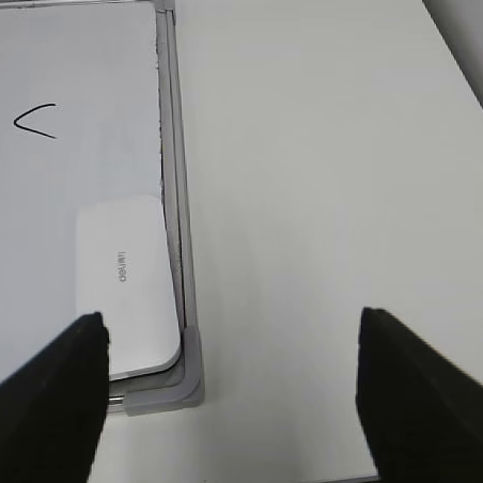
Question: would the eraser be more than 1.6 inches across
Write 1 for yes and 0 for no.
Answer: 1

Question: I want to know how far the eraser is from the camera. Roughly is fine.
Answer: 13 inches.

